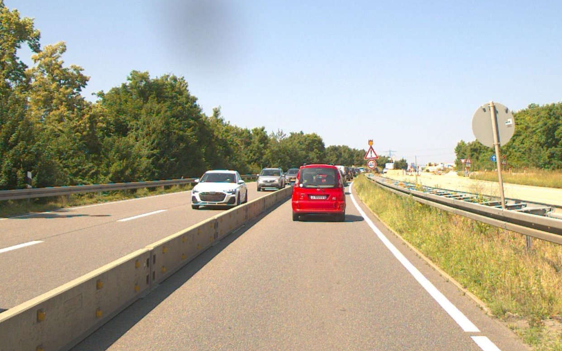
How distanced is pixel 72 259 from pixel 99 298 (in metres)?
5.92

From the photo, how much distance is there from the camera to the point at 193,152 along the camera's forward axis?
6428 cm

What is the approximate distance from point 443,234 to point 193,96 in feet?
198

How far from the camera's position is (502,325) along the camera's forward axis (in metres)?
7.27

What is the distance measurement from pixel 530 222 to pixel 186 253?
5.25 metres

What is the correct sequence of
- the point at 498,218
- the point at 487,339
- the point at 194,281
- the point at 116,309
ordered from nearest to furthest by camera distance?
the point at 487,339, the point at 116,309, the point at 194,281, the point at 498,218

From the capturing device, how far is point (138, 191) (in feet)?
137

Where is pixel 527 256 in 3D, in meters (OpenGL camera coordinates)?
(3.40, -1.07, -9.89)

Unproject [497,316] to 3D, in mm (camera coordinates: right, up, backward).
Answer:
(2320, -1443, -7716)

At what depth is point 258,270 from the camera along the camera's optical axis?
36.9 feet

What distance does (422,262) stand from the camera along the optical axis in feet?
40.4

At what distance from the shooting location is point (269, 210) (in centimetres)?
2741

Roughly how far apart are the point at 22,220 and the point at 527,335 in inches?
717

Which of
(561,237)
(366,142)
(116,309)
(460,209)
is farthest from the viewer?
(366,142)

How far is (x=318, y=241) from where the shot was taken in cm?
1592

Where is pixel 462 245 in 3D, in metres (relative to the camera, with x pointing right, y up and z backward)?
(3.04, -1.11, -12.07)

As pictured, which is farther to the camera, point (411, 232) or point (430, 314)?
point (411, 232)

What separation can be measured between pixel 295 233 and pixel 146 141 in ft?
123

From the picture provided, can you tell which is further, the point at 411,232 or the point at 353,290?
the point at 411,232

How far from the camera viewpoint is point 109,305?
725cm

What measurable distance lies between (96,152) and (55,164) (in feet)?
32.8

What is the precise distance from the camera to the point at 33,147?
3287 cm

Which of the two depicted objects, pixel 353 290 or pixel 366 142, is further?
pixel 366 142
